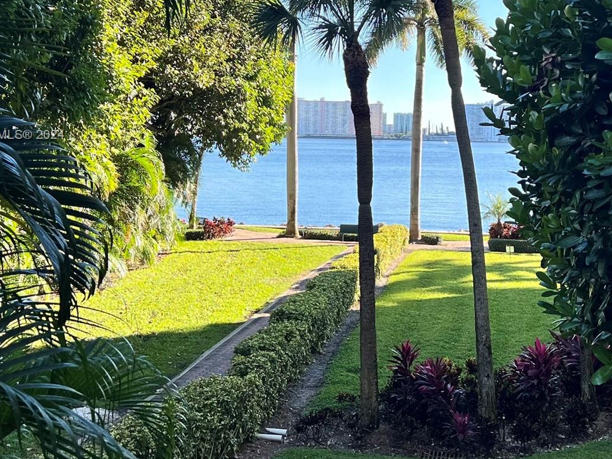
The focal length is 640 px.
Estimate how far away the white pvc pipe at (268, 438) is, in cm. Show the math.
Opposite edges: (255, 436), (284, 439)
Actual span ≈ 32.9 cm
Span in the image = √((284 − 255)² + (439 − 436)²) = 29 px
Distance from the camera = focal length × actual span ÷ span in the image = 640 × 32.9 ÷ 29 = 726.1 cm
